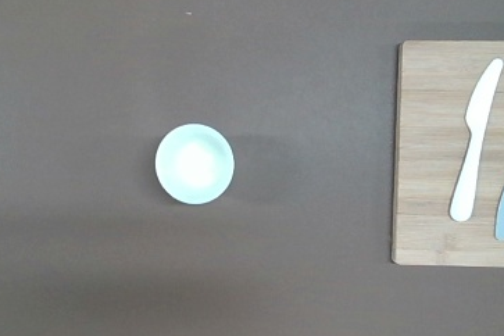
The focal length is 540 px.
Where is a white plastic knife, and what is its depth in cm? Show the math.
Pixel: (483, 95)
Edge pixels: (456, 219), (490, 63)
Span in the image = √((490 - 456)² + (219 - 63)²) = 160 px
Actual span ≈ 16.7 cm
Depth = focal length × actual span / span in the image = 540 × 16.7 / 160 = 56.4 cm
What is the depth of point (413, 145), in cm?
56.9
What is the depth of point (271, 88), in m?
0.588
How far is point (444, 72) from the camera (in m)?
0.561
